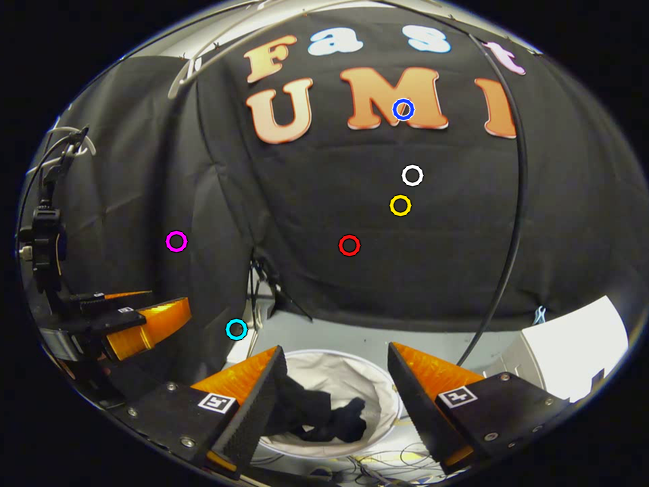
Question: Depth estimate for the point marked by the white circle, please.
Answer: Close to 70.6 cm.

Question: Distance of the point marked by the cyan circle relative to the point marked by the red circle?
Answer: About 77.7 cm.

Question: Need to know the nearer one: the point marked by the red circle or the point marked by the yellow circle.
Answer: The point marked by the yellow circle is closer.

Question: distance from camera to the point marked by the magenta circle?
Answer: It's about 83.1 cm away.

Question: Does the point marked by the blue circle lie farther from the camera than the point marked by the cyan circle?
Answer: no

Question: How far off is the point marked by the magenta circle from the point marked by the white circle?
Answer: It comes to 104.2 cm.

